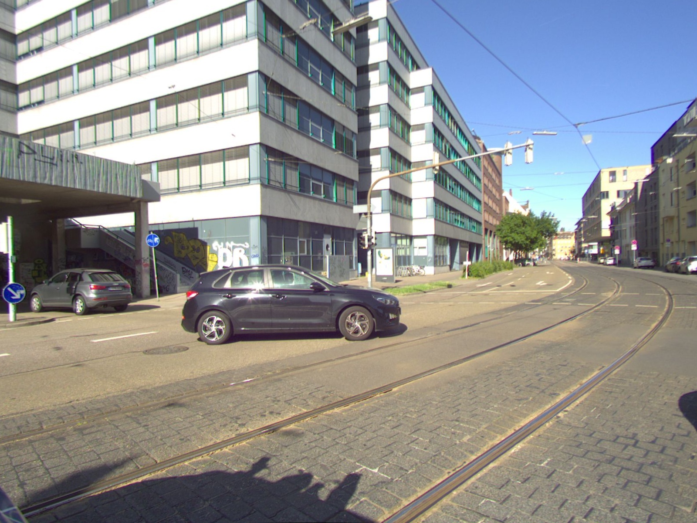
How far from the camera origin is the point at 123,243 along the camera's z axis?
26.6 metres

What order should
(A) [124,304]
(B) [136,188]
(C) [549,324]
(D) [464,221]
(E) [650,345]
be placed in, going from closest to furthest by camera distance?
(E) [650,345], (C) [549,324], (A) [124,304], (B) [136,188], (D) [464,221]

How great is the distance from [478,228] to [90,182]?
223ft

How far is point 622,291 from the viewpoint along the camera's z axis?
2073 centimetres

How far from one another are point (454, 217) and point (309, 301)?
50655 mm

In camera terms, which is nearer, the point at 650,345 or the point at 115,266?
the point at 650,345

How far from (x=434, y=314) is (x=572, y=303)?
5218mm

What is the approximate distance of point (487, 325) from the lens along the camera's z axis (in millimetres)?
9909

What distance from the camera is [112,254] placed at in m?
24.8

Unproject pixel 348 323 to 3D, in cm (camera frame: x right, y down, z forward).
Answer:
(-1, 108, 786)

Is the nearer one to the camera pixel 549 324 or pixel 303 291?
pixel 303 291

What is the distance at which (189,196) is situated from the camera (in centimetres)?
2466

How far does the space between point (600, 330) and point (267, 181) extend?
59.7ft

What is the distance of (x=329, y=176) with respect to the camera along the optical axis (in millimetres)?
31063

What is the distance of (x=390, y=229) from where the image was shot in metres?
39.3

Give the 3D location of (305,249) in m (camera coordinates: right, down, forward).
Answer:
(-2.80, -0.77, 27.53)

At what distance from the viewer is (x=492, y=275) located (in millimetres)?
47953

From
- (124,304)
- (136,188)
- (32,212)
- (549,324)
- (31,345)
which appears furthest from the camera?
(32,212)

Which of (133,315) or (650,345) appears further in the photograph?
(133,315)

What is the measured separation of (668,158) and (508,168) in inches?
2421

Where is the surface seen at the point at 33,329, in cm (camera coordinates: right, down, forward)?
(-929, 194, 1218)

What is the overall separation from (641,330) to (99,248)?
1045 inches

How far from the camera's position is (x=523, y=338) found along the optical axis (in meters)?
8.24
